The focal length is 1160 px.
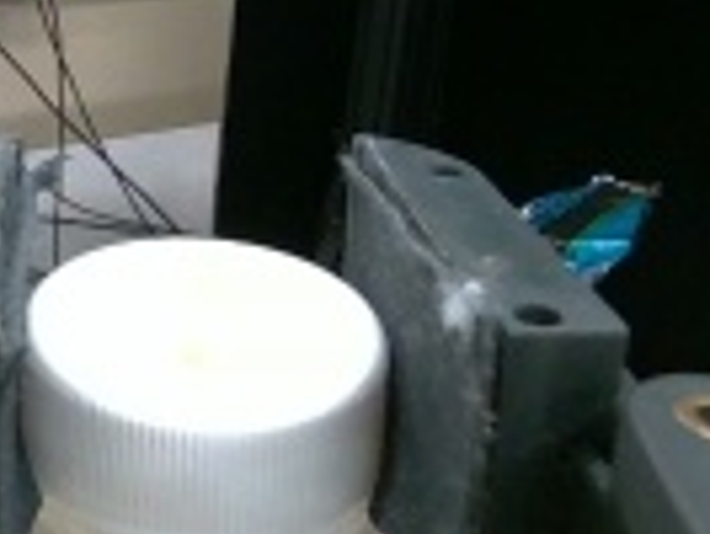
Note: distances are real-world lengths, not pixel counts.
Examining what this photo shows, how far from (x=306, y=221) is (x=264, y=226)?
0.199ft

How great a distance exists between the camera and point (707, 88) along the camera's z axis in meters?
1.26

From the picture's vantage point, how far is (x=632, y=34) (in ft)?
4.26

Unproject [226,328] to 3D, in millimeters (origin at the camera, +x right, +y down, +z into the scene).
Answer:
(-10, 5, 93)

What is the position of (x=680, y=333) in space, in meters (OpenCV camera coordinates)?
(0.336, 0.067, 1.357)

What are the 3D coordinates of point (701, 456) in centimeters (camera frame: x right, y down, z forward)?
(1.9, 1.1, 7.4)

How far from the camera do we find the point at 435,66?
4.771 ft

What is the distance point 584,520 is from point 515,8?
135.4 centimetres

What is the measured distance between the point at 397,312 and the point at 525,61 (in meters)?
1.34

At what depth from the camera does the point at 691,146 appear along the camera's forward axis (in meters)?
1.29

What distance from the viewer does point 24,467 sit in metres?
0.09

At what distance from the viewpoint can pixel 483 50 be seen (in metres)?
1.44

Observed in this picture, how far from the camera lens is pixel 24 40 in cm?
164.3

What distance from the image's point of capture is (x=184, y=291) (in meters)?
0.10

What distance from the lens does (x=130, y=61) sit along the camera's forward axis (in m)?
1.80
